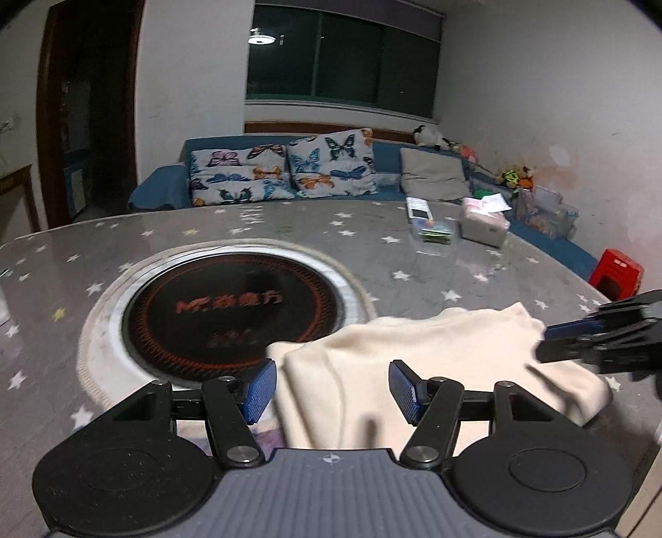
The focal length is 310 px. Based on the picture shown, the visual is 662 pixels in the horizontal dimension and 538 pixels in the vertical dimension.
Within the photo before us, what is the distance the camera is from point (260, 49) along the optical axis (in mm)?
2036

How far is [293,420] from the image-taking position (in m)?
0.179

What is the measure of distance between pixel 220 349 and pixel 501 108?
2.871 m

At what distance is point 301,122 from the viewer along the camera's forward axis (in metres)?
2.116

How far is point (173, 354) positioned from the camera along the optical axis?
233 mm

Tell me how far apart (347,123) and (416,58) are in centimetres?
122.2

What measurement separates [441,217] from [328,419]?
1.833 feet

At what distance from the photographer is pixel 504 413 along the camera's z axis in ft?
0.235

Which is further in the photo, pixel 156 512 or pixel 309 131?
pixel 309 131

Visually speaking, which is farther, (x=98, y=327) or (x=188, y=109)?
(x=188, y=109)

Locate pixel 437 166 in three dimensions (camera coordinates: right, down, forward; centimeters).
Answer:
(81.9, -97.4, 218.1)

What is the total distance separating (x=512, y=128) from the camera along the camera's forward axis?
1.984m

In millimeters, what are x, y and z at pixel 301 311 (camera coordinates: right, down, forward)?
(-31, 20, 304)

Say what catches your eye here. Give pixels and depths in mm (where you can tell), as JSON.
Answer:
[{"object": "packet", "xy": [430, 231], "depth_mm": 484}, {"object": "grey star-patterned table", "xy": [248, 231], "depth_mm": 460}, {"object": "tissue pack", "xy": [484, 223], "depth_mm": 497}, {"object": "blue sofa", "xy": [238, 142], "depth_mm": 1741}, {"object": "round black hotplate", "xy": [232, 306], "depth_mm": 299}, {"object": "cream garment", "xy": [413, 364]}]

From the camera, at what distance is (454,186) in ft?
7.164

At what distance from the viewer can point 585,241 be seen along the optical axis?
158.4 centimetres

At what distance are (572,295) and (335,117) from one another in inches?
99.45

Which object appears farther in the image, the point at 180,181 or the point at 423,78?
the point at 423,78
